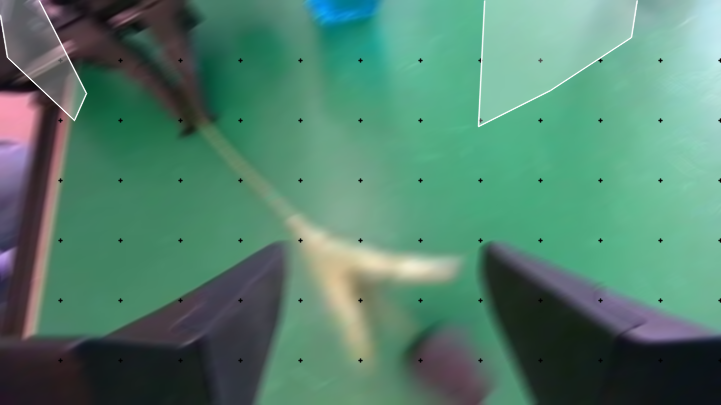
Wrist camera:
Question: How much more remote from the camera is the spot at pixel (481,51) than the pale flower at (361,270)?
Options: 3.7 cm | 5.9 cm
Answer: 3.7 cm

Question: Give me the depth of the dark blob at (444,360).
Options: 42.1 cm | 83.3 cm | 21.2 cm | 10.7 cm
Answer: 21.2 cm

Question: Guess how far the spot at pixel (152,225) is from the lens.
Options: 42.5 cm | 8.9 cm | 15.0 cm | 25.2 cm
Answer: 25.2 cm

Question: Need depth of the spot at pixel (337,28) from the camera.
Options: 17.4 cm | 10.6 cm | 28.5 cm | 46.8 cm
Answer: 28.5 cm

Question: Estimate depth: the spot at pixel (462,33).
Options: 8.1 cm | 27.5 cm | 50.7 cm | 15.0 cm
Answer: 27.5 cm

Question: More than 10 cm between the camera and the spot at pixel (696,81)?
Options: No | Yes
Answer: Yes

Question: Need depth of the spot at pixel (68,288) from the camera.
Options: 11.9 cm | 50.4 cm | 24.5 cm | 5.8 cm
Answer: 24.5 cm

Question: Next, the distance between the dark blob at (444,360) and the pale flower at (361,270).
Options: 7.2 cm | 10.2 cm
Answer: 7.2 cm

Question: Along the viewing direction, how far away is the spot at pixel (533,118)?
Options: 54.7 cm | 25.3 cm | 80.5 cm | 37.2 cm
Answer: 25.3 cm

